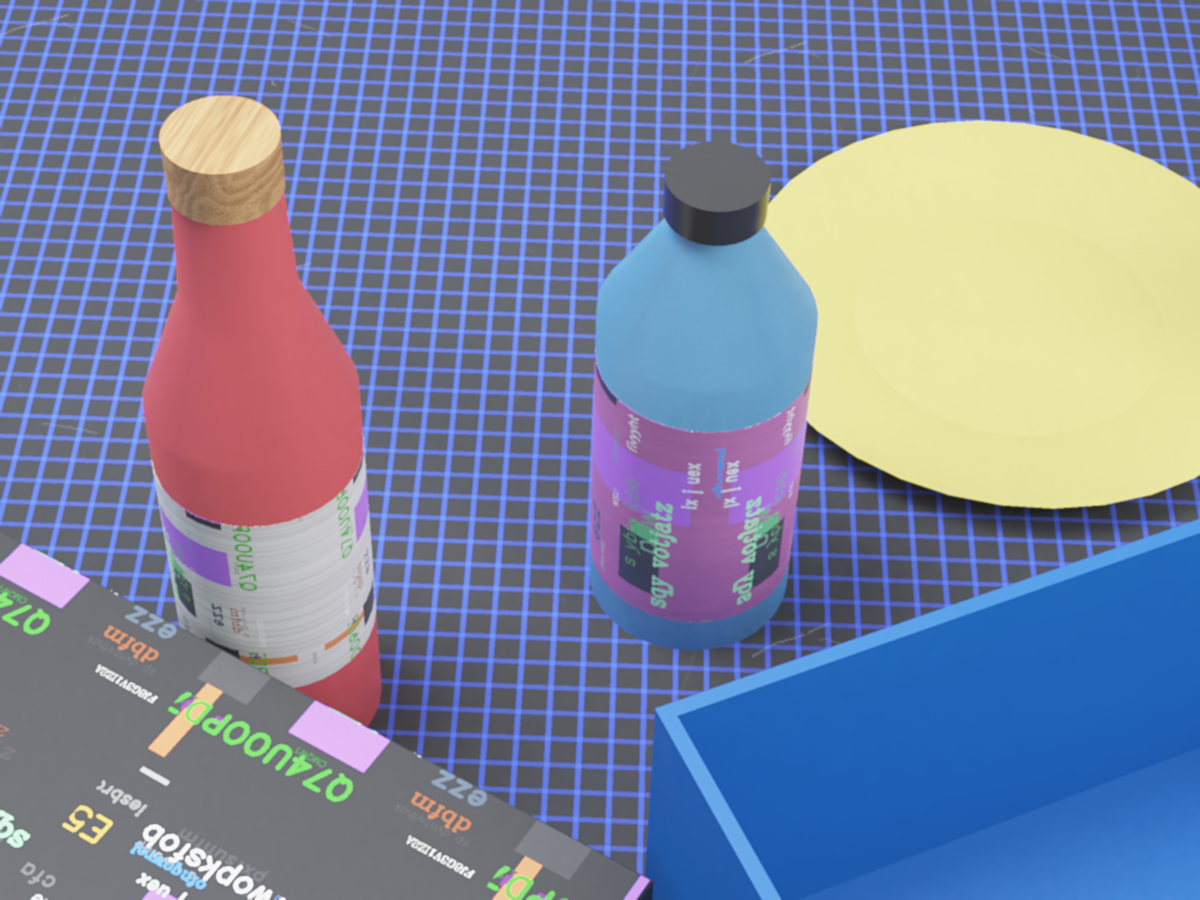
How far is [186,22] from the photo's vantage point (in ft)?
3.327

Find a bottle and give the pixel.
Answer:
(258, 425)

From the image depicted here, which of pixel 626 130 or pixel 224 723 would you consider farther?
pixel 626 130

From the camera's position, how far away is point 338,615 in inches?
28.53

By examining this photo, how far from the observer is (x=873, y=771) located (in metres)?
0.698

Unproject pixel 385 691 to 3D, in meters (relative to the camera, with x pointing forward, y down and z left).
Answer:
(0.787, 0.077, 0.069)

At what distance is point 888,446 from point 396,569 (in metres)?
0.174

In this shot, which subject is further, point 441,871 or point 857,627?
point 857,627

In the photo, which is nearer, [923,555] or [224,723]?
[224,723]

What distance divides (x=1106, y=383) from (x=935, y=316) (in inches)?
2.63

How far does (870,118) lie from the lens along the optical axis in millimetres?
982

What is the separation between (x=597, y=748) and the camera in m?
0.773

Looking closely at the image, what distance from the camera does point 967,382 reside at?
34.60 inches

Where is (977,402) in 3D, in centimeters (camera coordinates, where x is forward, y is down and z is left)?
(87.2, -1.7, -13.4)

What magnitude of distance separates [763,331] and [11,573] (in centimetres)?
23.5

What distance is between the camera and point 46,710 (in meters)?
0.700

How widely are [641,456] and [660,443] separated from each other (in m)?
0.011

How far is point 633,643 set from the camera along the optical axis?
802mm
